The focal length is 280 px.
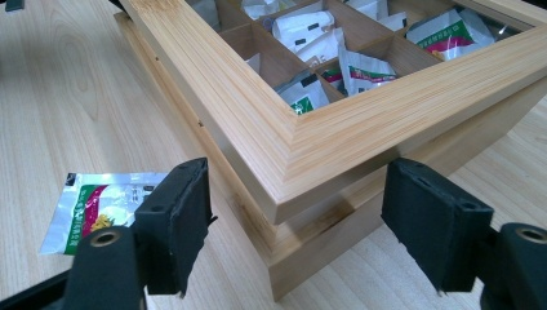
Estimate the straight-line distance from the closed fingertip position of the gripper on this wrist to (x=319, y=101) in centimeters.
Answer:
6.1

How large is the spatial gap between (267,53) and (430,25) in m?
0.115

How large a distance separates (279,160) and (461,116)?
0.068 meters

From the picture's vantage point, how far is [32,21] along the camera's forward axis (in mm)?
366

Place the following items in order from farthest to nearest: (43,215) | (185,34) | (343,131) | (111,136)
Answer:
(111,136), (43,215), (185,34), (343,131)

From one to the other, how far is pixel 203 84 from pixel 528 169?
0.245m

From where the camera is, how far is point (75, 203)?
0.190 meters

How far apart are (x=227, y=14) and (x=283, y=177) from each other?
0.197 meters

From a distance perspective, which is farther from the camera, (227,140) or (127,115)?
(127,115)

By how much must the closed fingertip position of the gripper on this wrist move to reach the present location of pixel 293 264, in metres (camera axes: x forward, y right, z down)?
(0.008, 0.000, 0.040)

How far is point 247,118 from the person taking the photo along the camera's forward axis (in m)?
0.087

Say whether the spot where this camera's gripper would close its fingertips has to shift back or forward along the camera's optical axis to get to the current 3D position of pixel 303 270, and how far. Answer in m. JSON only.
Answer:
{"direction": "forward", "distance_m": 0.031}

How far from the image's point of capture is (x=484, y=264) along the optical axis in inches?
2.52

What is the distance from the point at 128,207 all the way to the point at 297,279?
0.123m

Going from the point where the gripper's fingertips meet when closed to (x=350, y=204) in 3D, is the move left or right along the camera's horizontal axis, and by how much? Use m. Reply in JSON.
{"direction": "right", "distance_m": 0.021}

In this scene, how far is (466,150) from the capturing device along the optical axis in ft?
0.584

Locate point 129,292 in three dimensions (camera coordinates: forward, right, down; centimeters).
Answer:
(4.8, -2.5, 2.4)

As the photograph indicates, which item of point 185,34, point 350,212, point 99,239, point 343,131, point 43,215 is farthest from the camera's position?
point 43,215

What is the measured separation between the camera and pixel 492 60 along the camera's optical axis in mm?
122

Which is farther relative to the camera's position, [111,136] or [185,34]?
[111,136]

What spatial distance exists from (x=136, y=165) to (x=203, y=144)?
128 mm

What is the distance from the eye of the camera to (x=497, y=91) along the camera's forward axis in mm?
100

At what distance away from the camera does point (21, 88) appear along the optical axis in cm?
28.5

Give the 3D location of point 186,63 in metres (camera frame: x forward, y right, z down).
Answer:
(0.105, -0.033, -0.034)

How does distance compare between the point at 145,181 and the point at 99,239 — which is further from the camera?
the point at 145,181

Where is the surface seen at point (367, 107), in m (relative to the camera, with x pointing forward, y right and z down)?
(0.092, 0.031, -0.016)

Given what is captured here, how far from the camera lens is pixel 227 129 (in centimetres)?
8.4
